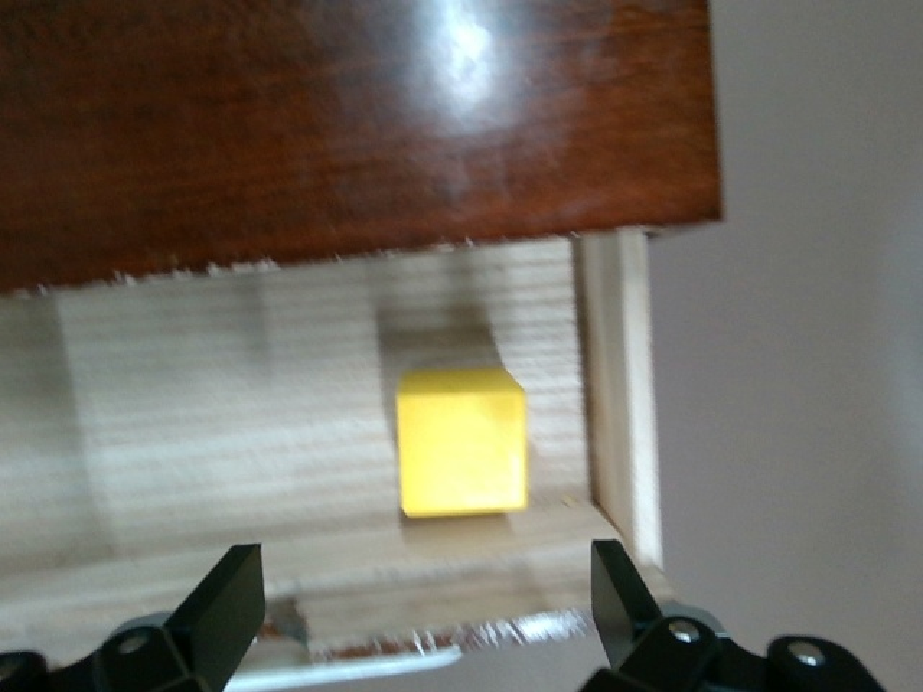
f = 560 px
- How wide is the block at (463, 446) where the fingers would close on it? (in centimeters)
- approx. 5 cm
